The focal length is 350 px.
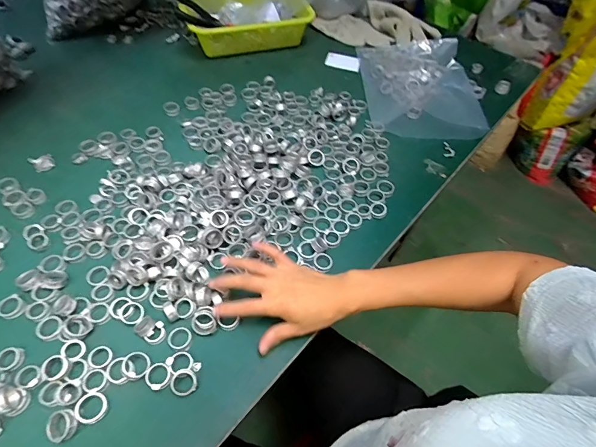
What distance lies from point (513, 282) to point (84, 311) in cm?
48.0

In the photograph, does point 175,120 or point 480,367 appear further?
point 480,367

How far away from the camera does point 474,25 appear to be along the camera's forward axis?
1723 mm

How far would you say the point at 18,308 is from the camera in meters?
0.416

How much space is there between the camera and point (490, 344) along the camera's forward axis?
1077 mm

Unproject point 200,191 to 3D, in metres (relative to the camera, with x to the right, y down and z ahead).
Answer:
(-0.147, -0.049, 0.536)

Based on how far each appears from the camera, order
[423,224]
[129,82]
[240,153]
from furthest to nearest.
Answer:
[423,224]
[129,82]
[240,153]

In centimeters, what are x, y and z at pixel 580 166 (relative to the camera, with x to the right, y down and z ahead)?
(122.6, -24.7, 153.3)

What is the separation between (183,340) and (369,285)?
0.222 meters

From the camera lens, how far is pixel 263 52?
0.793 metres

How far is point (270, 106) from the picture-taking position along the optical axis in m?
0.667

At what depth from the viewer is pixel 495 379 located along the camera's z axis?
108.8 centimetres

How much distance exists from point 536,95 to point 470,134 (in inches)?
45.71

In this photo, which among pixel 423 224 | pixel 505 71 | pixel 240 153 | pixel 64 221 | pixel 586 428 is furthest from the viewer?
pixel 423 224

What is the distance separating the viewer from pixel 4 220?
1.619 ft

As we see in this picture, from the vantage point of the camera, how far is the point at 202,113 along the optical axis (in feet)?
2.113

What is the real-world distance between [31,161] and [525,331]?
68.8 centimetres

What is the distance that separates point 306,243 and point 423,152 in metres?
0.295

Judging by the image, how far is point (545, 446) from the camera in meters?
0.208

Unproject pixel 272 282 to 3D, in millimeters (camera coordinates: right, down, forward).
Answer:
(-29, 68, 408)

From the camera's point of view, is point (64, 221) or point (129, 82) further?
point (129, 82)

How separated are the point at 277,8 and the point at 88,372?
782mm

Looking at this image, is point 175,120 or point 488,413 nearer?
point 488,413
